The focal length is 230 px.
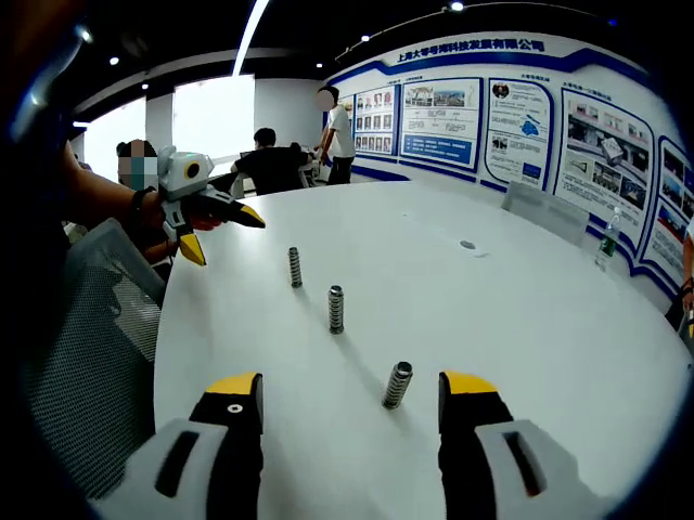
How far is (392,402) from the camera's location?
0.540 ft

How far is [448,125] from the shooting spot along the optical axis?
192.0 centimetres

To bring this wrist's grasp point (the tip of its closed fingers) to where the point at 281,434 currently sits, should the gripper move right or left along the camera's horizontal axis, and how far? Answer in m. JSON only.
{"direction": "left", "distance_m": 0.061}

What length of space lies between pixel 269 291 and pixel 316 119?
4.942 meters

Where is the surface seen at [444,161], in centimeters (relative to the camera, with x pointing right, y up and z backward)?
(101.2, 115.8, -217.0)

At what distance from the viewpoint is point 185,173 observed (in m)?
0.232

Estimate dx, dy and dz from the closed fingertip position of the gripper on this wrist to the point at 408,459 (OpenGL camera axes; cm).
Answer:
(4.0, -8.6, -0.1)

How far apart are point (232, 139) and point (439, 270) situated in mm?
4488

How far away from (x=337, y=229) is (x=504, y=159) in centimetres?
196.5

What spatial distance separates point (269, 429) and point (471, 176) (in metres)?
2.441

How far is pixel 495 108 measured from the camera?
1.398 metres

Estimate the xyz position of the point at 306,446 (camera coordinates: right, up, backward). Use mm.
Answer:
(-35, -140, -136)

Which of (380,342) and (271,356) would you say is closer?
(271,356)

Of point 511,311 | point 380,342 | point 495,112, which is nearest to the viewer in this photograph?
point 380,342

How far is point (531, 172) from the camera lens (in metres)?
1.369

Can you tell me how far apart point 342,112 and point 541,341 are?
2475 mm

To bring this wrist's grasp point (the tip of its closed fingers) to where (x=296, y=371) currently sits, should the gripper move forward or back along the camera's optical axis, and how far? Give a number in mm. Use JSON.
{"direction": "forward", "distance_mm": 76}

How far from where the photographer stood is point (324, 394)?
181 mm

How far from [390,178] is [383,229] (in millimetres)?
2775

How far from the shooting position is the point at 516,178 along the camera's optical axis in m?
1.521

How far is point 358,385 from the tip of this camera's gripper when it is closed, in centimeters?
8.1

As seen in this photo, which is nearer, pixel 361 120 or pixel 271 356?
pixel 271 356

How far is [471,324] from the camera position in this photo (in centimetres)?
25.9

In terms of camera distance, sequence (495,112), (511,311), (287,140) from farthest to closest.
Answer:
(287,140)
(495,112)
(511,311)

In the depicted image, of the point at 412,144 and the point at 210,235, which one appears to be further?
the point at 412,144

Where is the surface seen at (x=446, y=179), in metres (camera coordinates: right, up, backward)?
(1.041, 0.973, -2.233)

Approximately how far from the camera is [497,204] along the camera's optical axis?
3.007 ft
